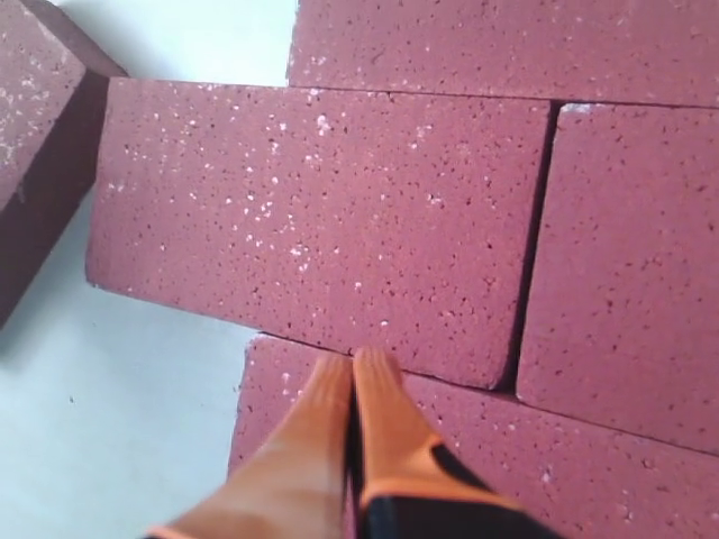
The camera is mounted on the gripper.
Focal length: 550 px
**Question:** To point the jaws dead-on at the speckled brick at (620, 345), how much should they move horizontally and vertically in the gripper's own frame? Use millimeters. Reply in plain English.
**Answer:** Move the gripper 98mm to the right and 33mm down.

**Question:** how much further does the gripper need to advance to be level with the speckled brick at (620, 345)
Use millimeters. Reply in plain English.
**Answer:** Roughly 76mm.

